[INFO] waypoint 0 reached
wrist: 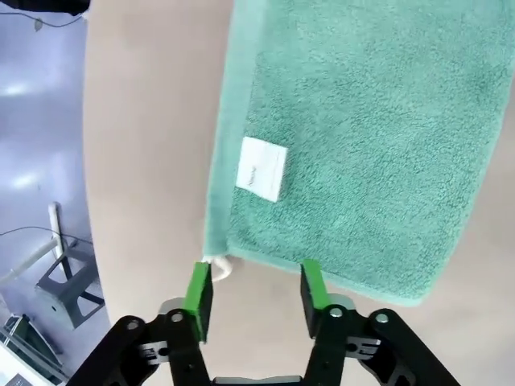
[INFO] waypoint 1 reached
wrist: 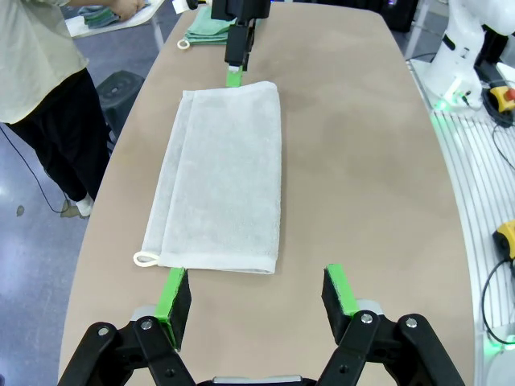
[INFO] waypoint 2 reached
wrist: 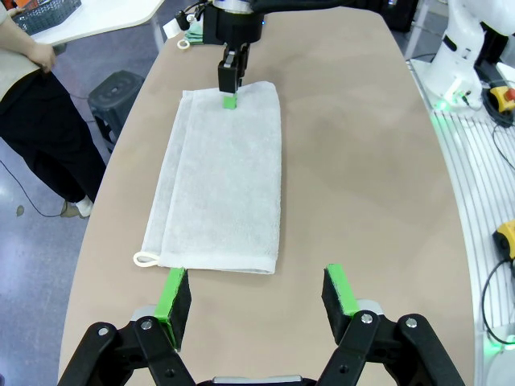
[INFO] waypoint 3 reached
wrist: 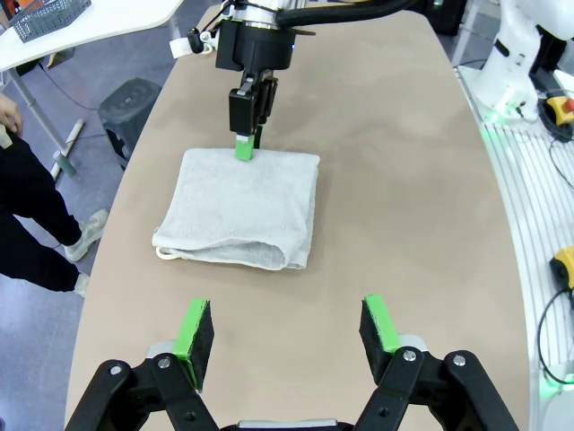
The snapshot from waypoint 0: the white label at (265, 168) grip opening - 27 millimeters
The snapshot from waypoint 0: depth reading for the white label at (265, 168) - 173 millimeters
